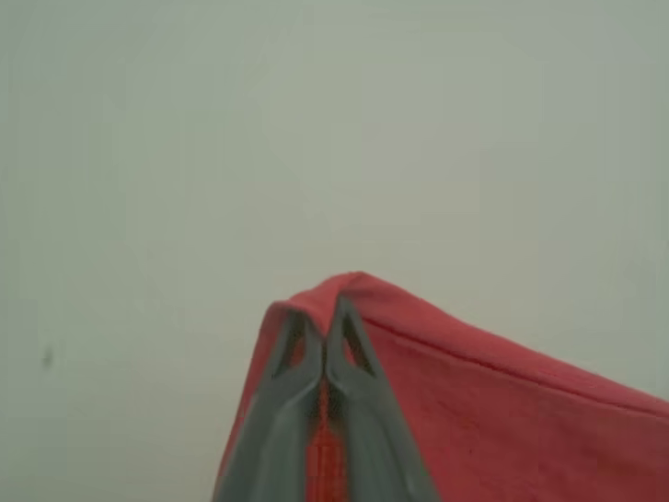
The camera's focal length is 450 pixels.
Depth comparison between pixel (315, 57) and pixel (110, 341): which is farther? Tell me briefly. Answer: Farther: pixel (315, 57)
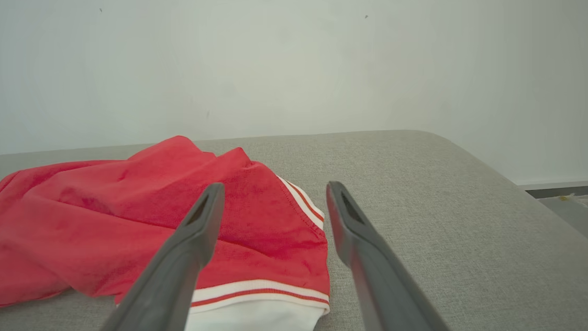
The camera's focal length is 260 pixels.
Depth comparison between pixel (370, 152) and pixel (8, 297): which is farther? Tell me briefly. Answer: Farther: pixel (370, 152)
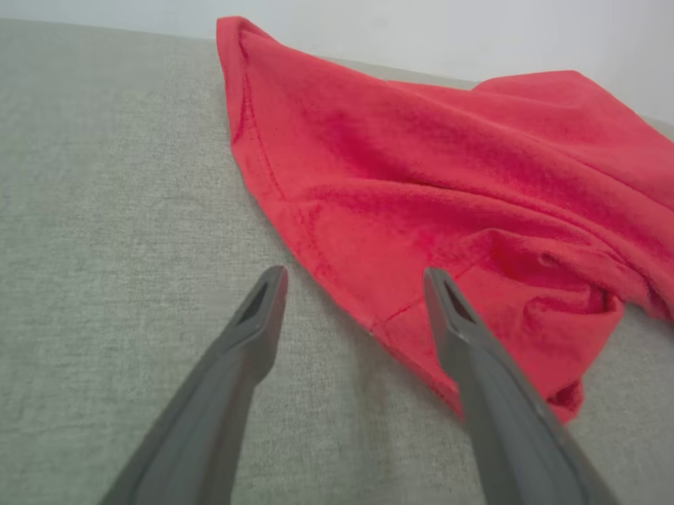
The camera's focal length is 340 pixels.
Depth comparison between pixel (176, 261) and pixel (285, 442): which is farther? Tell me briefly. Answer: Farther: pixel (176, 261)
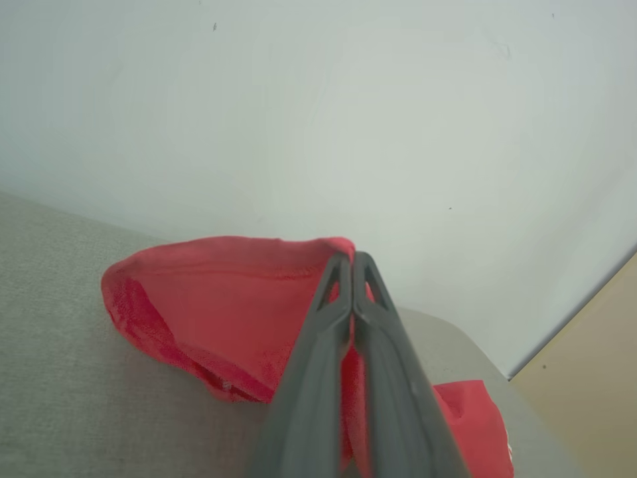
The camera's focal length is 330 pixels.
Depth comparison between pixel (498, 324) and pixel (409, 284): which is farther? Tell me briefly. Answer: Farther: pixel (498, 324)
